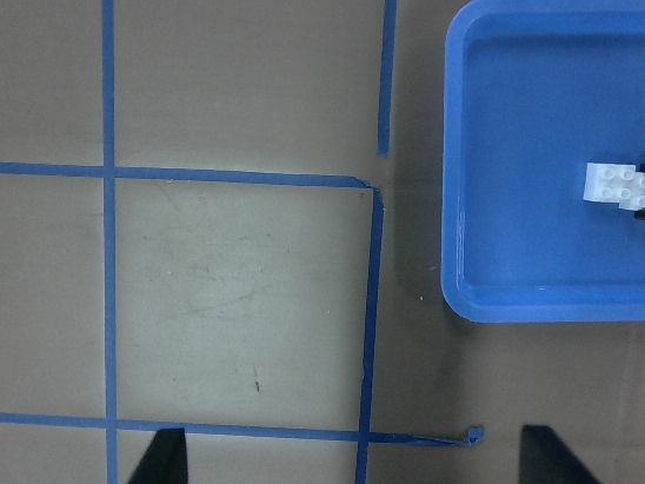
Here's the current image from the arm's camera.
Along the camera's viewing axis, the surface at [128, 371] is 51 centimeters out.
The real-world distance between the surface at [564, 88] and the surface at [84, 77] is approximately 42 centimeters.
